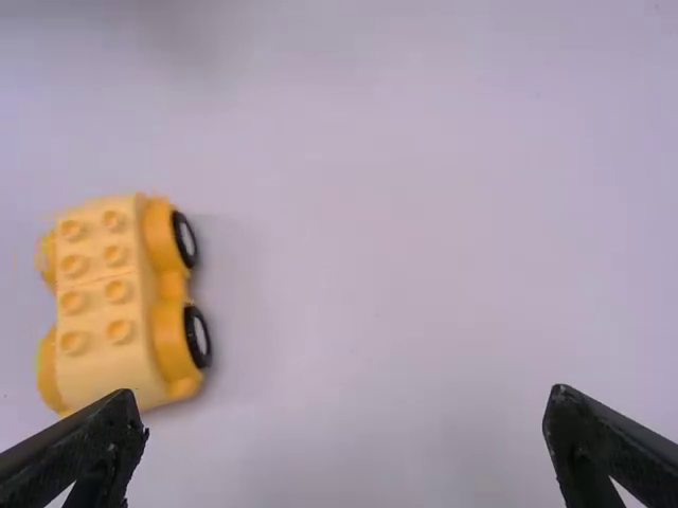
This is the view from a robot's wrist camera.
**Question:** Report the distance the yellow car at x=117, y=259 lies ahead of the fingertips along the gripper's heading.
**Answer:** Approximately 7.3 centimeters.

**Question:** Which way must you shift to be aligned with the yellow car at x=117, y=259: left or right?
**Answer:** It's left for the yellow car at x=117, y=259.

